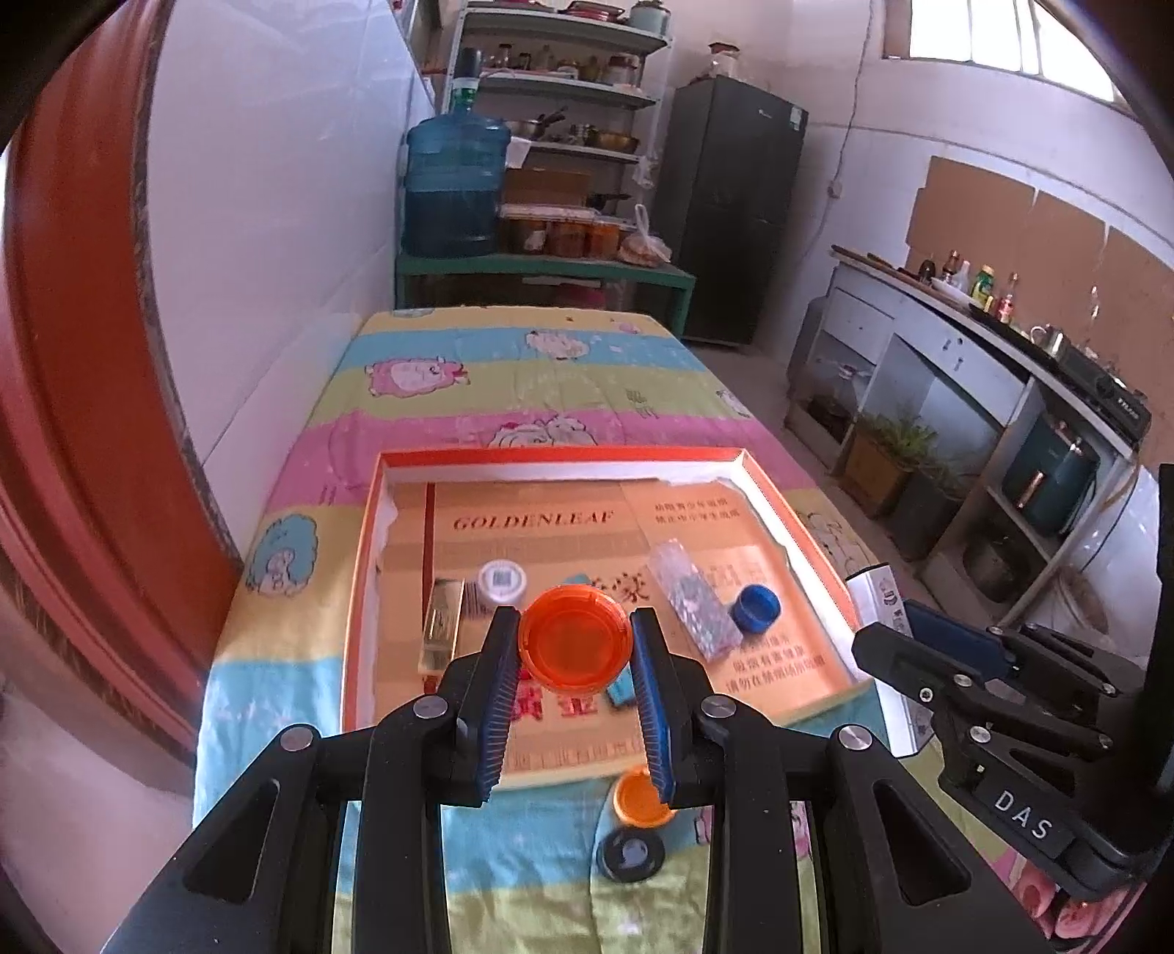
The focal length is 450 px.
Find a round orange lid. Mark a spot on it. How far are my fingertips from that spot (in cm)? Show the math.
Where the fingertips would meet: at (577, 621), depth ≈ 13.1 cm
Round orange lid: at (574, 637), depth ≈ 11.8 cm
Forward = object depth − fingertip depth = 11.8 − 13.1 = -1.3 cm
Right of the fingertips ≈ -0.1 cm
Down from the fingertips ≈ 0.1 cm
Distance = √(forward² + right² + down²) = √((-1.3)² + (-0.1)² + 0.1²) = 1.3 cm
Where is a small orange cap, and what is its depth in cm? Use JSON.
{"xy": [642, 795], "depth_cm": 18.0}
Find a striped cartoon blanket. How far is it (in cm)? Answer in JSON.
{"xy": [513, 382], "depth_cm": 48.3}
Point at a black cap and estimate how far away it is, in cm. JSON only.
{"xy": [630, 855], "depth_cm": 15.1}
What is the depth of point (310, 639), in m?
0.217
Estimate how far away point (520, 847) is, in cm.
15.7
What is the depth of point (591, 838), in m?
0.165
